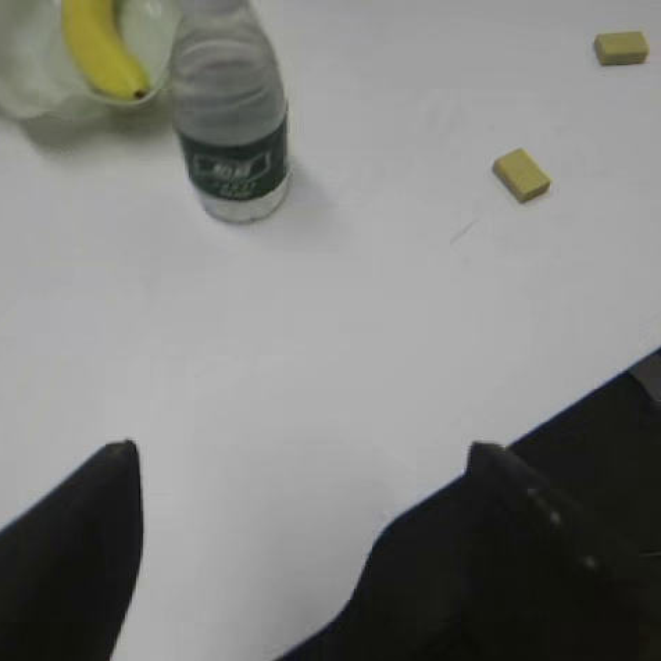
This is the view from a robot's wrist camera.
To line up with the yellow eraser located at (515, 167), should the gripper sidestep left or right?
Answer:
Right.
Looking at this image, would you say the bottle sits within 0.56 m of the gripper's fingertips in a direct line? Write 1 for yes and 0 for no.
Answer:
1
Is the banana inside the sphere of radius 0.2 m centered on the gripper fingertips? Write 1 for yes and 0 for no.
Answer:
0
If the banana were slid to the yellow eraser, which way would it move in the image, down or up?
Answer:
Down.
